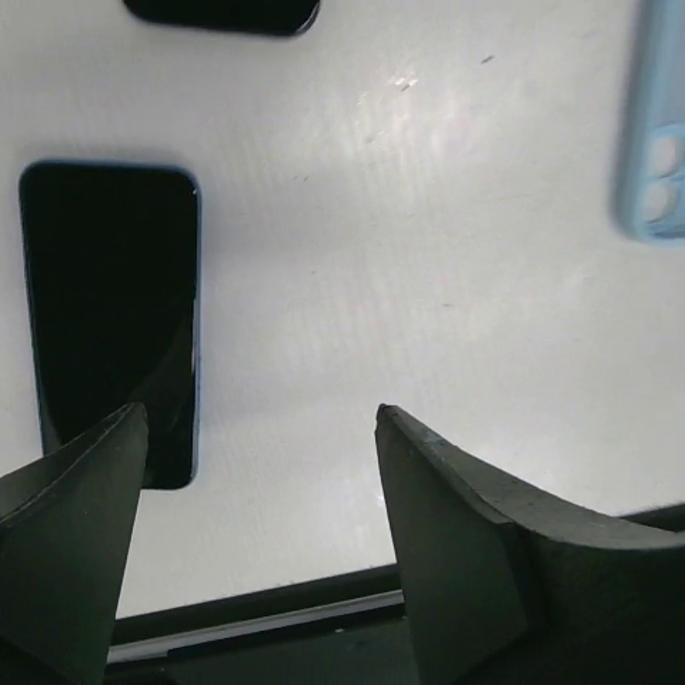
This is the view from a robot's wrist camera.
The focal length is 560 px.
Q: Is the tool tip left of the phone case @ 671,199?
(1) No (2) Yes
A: (2)
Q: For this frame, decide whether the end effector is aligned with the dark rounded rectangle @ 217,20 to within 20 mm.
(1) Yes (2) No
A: (2)
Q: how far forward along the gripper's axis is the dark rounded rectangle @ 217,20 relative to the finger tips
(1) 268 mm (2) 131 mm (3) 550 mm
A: (2)
